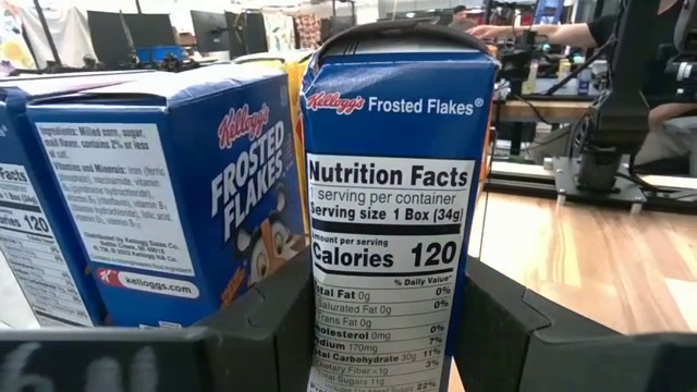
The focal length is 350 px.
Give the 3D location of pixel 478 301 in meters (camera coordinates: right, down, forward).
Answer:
(0.027, 0.022, 0.075)

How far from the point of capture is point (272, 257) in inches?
4.95

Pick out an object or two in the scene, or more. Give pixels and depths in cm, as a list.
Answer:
- blue box [392,218]: 7.4 cm

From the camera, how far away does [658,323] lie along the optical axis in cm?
35.7

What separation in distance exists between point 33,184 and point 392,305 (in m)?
0.111

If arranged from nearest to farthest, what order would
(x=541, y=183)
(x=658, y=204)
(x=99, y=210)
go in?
1. (x=99, y=210)
2. (x=658, y=204)
3. (x=541, y=183)

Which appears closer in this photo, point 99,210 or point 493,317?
point 493,317

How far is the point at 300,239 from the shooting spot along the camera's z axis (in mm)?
146

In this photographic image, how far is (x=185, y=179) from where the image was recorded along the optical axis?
82mm

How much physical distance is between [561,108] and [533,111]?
109 millimetres

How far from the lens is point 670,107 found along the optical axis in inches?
55.13

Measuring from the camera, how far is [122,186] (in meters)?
0.087

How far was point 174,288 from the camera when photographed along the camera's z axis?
0.097m

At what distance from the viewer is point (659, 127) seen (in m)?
1.466

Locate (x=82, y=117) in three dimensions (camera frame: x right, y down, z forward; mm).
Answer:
(-64, -19, 83)

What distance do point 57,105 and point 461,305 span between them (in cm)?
11.0

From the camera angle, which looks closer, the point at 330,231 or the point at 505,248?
the point at 330,231

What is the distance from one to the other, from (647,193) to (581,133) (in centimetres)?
14.4
